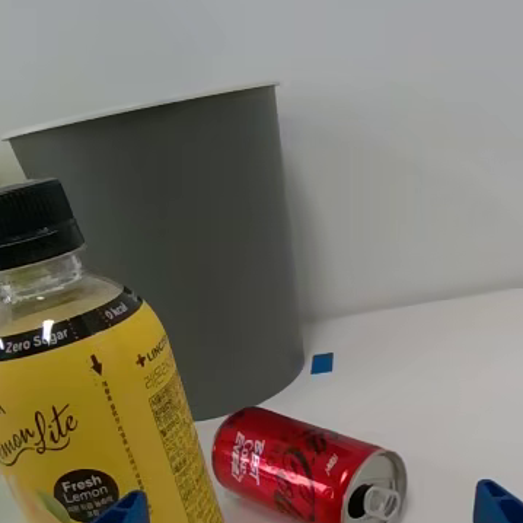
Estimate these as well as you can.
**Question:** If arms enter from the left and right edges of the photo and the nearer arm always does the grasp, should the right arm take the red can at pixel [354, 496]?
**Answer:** yes

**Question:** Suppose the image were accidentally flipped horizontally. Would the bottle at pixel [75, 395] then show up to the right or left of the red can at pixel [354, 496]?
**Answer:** right

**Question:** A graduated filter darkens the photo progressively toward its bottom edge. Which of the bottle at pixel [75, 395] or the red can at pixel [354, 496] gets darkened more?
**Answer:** the red can

